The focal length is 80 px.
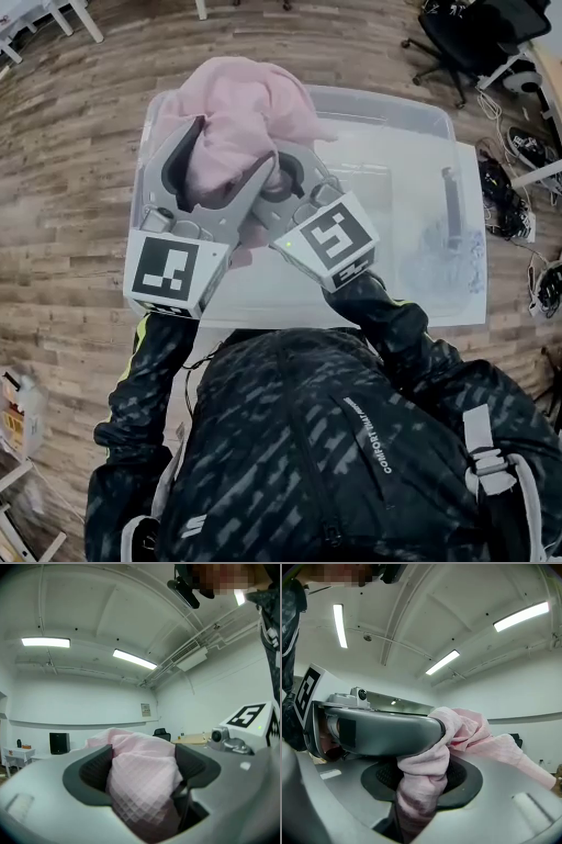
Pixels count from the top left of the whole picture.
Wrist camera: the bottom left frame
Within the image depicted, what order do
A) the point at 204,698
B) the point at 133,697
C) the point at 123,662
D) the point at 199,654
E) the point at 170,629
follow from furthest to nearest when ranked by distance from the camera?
1. the point at 133,697
2. the point at 123,662
3. the point at 204,698
4. the point at 199,654
5. the point at 170,629

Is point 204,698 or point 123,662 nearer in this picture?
point 204,698

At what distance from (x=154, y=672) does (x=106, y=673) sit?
1.79m

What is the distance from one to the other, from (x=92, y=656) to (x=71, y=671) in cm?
88.4

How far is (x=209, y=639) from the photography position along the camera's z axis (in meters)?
1.38

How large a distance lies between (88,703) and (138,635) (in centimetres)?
240.7

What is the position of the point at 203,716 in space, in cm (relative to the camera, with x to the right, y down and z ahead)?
(193.2, 39.7, 209.2)

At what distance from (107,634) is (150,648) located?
1209 mm

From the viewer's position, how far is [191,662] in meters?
2.05

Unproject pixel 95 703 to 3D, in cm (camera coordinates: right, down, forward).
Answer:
(-142.2, -2.5, 246.7)

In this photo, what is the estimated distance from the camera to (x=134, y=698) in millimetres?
3280

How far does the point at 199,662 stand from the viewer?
200.5 cm

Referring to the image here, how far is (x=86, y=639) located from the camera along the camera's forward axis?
143.4cm

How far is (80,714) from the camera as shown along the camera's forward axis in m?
2.15

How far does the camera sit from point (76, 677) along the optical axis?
231.3 cm

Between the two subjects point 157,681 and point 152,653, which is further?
point 157,681

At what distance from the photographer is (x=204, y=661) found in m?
2.09
